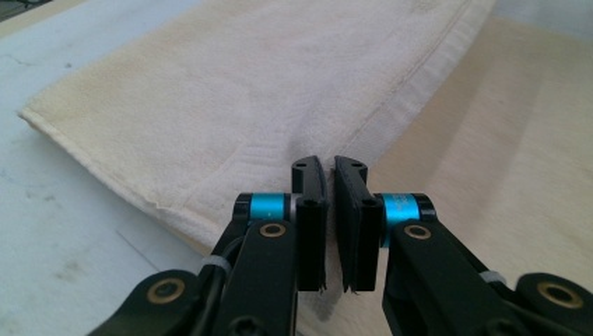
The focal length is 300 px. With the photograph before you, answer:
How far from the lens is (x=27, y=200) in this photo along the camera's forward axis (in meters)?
0.189

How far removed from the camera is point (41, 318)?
14.9 centimetres

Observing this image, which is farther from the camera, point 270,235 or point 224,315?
point 270,235

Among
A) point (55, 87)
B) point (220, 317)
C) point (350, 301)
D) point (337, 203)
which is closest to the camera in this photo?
point (220, 317)

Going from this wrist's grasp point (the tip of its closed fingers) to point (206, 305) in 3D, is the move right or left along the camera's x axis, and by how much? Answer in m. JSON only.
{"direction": "left", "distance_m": 0.026}

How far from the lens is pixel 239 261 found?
0.061 meters

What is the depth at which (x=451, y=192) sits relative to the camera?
191mm

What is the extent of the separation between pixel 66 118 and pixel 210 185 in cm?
12.7

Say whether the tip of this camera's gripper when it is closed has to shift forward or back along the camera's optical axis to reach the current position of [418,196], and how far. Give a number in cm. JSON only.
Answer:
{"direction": "back", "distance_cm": 2.8}

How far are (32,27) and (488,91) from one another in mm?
437

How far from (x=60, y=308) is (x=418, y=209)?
0.583ft

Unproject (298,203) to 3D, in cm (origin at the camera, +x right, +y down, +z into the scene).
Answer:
(0.0, 0.9, 8.0)

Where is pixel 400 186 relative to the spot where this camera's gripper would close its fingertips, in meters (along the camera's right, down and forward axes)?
(0.057, 0.004, 0.080)

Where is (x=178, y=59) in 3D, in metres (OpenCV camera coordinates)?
(-0.102, -0.093, 0.260)

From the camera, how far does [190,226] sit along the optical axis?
0.475 ft

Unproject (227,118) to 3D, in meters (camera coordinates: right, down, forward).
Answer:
(-0.050, -0.036, 0.219)

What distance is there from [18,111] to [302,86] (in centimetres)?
20.6

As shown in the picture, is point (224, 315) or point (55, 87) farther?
point (55, 87)

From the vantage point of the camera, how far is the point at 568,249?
0.553ft

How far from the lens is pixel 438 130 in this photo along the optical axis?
8.72 inches

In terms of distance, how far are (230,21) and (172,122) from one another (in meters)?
0.135

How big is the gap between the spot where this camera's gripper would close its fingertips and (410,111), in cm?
8.3

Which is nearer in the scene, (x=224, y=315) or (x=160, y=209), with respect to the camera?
(x=224, y=315)

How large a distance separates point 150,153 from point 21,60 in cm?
18.9

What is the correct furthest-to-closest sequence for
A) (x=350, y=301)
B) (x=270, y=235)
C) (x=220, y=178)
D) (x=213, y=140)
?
(x=213, y=140) > (x=220, y=178) > (x=350, y=301) > (x=270, y=235)

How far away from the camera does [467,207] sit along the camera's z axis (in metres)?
0.184

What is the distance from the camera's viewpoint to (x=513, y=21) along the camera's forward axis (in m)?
0.310
